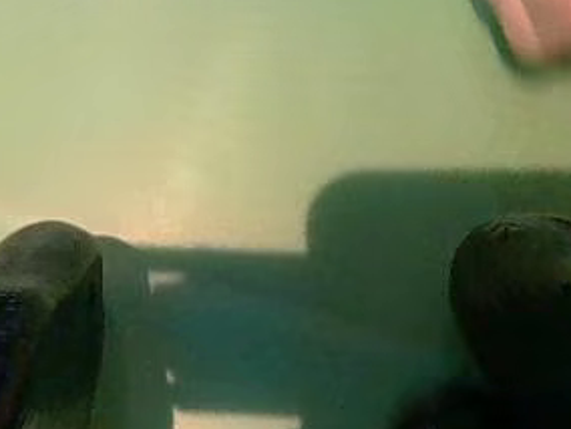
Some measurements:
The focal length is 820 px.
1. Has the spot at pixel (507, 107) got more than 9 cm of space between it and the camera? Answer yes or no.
yes
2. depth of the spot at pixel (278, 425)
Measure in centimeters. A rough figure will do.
Maybe 10 cm.
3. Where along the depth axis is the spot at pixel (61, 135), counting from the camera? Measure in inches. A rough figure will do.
5 in.
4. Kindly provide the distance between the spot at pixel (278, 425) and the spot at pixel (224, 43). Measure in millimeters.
I'd say 55 mm.
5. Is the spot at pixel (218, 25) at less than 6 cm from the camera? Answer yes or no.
no
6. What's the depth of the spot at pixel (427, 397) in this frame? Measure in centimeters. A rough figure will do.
The camera is 11 cm from the spot at pixel (427, 397).
